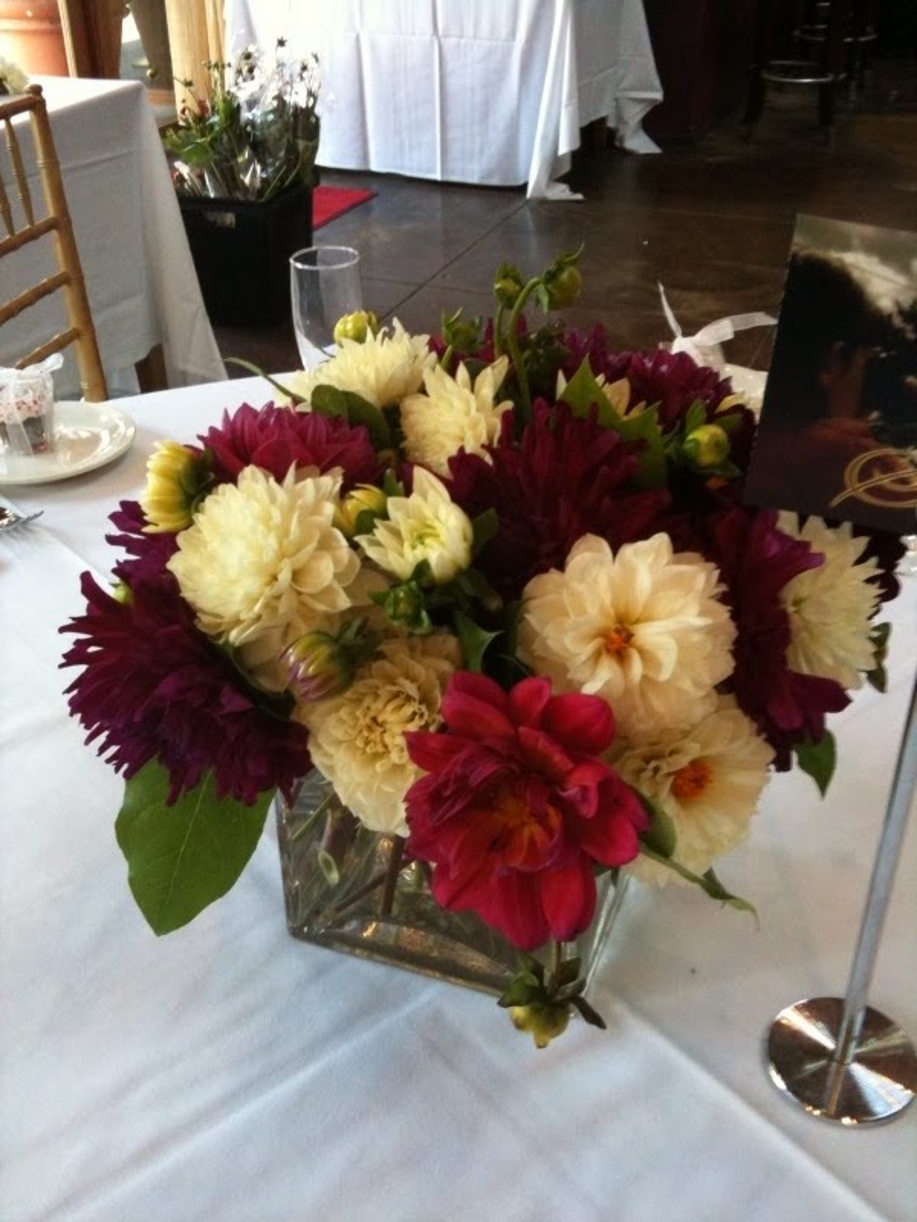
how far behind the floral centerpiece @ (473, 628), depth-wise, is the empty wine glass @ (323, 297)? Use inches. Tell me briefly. By about 21.6in.
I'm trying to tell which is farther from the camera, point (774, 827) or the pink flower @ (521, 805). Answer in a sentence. The more distant is point (774, 827).
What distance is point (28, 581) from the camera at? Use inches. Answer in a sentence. The depth is 50.2in.
